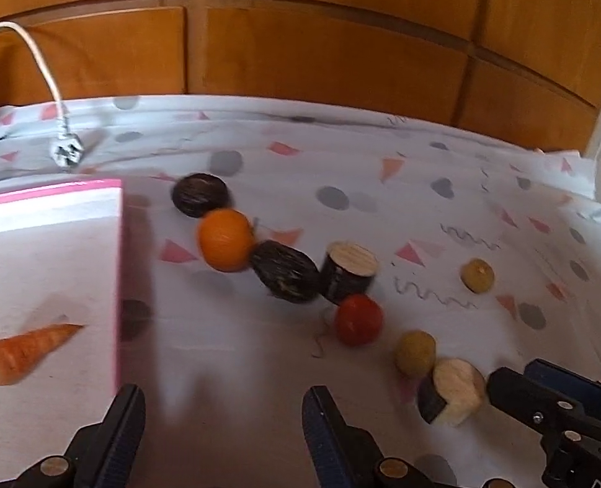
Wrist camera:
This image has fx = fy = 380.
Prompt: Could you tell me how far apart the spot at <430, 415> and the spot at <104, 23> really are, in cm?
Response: 49.3

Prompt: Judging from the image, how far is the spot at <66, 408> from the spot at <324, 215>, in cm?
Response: 24.3

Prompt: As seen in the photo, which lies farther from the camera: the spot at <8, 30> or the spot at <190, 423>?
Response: spot at <8, 30>

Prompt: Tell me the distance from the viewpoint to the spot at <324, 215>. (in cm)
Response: 32.1

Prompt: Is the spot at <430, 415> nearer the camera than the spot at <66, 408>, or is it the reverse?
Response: spot at <66, 408>

